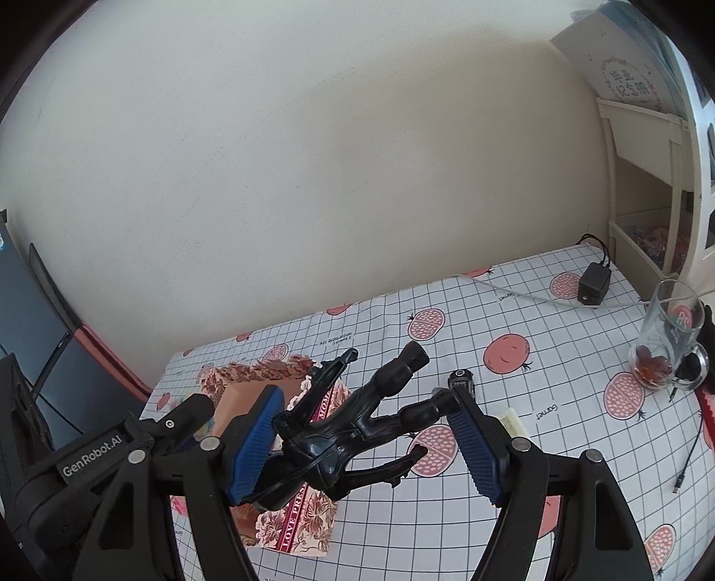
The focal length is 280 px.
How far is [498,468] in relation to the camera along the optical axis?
63mm

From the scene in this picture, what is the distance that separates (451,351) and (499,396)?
108 mm

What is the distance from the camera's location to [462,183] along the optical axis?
0.442m

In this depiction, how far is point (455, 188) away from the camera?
0.452m

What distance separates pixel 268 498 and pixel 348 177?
1.652ft

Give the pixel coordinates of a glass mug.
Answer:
(666, 340)

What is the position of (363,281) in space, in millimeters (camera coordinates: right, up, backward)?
(3, 76, -621)

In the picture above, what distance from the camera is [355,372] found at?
1.455 ft

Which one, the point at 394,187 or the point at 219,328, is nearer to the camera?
the point at 394,187

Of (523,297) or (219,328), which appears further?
(219,328)

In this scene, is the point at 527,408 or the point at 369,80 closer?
the point at 527,408

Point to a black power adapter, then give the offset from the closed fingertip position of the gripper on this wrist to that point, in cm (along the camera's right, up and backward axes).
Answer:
[592, 284], offset (34.4, 8.3, -17.3)

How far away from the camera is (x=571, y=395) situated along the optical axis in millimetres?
256

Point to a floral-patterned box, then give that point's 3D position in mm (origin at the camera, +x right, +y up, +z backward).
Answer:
(304, 523), at (-61, -219, -224)

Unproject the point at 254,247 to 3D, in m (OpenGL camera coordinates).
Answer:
(-0.249, 0.157, -0.592)

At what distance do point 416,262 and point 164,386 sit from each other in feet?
2.812

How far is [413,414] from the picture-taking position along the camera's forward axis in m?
0.102

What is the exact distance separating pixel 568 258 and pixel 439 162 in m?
0.302

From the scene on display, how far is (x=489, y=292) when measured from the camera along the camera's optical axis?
44.1cm

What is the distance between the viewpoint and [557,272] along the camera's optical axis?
397mm
